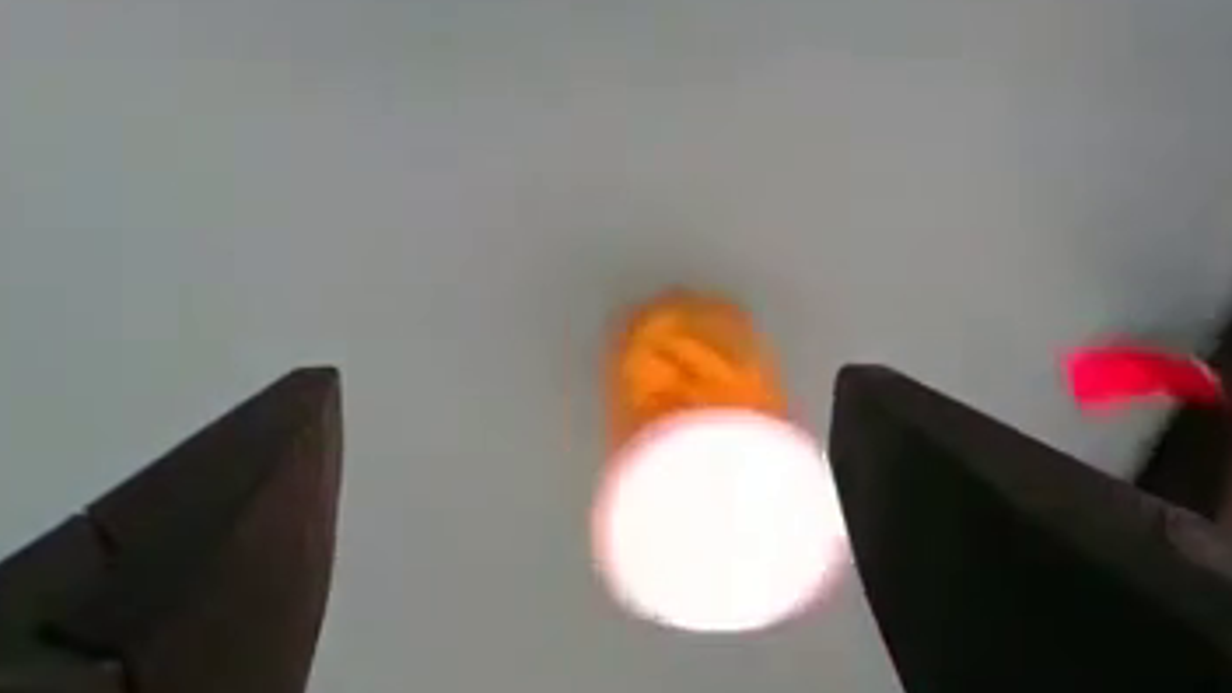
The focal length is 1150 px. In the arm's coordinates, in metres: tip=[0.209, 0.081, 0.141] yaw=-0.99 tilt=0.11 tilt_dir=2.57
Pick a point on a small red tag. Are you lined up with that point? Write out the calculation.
Small red tag: at (1163, 379)
Spot straight below the gripper: (628, 52)
Offset right in the picture ~ 0.122 m
Offset up in the picture ~ -0.069 m
Picture right, in the arm's axes = (cos(yaw), sin(yaw)) = (cos(-0.99), sin(-0.99)) = (0.549, -0.836)
Picture up, in the arm's axes = (-sin(yaw), cos(yaw)) = (0.836, 0.549)
Move = offset right * picture right + offset up * picture up = 0.122 * (0.549, -0.836) + (-0.069) * (0.836, 0.549) = (0.009, -0.140) m
Target = tip + move = (0.209, 0.081) + (0.009, -0.140) = (0.218, -0.059) m
Length of the move = sqrt(0.009**2 + (-0.140)**2) = 0.140 m
Lined up (within 0.02 m)? 0.140 >= 0.02, so no
